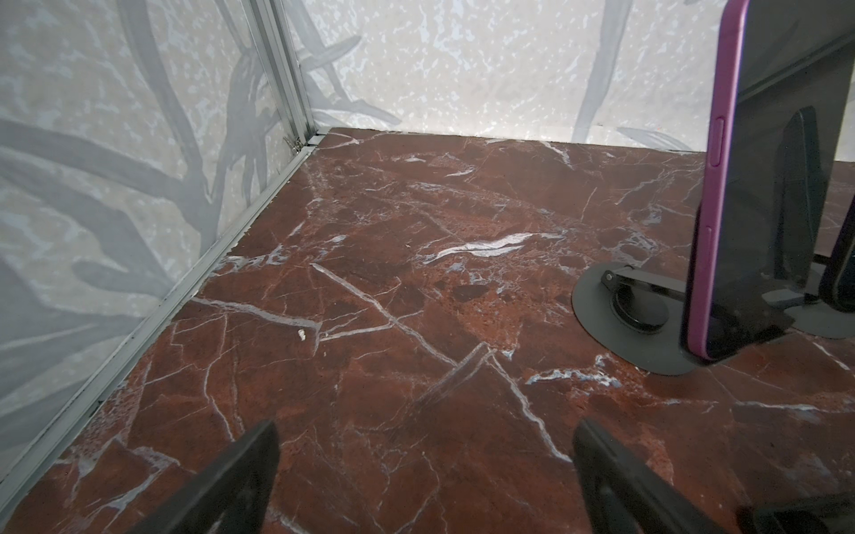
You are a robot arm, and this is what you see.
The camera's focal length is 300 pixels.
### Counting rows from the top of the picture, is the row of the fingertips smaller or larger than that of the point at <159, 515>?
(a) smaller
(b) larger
a

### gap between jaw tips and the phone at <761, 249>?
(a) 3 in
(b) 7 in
b

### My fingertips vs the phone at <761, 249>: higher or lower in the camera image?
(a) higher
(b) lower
b

